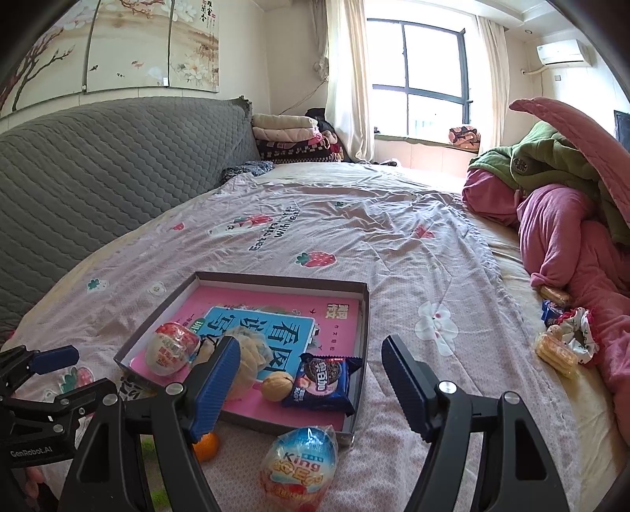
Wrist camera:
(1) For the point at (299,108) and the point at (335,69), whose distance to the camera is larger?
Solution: The point at (299,108).
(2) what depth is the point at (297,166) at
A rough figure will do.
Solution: 1.5 m.
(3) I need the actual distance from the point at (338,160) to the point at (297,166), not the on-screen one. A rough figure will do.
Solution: 0.6 m.
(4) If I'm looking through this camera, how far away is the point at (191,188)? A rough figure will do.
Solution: 1.1 m.
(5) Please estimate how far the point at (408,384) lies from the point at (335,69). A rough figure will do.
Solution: 2.8 m.
